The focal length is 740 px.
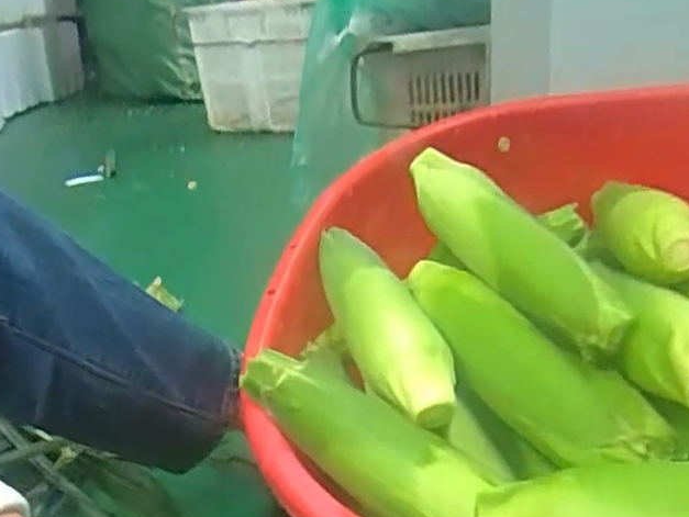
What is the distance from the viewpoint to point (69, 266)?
51.5 cm

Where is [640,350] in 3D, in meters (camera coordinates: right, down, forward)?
(0.174, 0.055, 0.442)

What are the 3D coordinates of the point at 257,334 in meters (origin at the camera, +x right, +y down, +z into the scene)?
(-0.065, 0.057, 0.551)

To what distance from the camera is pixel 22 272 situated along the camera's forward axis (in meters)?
0.473

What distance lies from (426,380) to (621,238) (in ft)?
0.630

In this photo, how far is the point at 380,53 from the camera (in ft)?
3.349

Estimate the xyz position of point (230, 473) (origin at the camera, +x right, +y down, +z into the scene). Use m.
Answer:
(-0.113, 0.212, 0.714)

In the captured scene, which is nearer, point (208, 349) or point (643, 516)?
point (643, 516)

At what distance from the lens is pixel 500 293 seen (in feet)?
1.634

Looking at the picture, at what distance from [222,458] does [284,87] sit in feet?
5.178

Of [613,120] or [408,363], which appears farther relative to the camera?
[613,120]

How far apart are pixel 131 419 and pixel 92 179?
151.1cm

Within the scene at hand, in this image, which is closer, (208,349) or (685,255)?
(685,255)

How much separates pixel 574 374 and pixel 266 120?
1.951 metres

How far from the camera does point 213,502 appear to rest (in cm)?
68.7

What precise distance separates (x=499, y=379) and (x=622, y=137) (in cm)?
35.1

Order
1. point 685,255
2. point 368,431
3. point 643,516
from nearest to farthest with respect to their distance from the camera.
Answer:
point 643,516 → point 368,431 → point 685,255

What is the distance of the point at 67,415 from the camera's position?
20.52 inches

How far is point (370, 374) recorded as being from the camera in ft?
1.511

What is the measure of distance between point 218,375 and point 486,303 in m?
0.249

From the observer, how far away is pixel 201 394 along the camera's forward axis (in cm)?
59.6

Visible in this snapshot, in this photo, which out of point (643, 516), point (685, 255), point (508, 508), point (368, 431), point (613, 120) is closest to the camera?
point (643, 516)

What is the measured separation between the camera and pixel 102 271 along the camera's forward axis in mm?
558
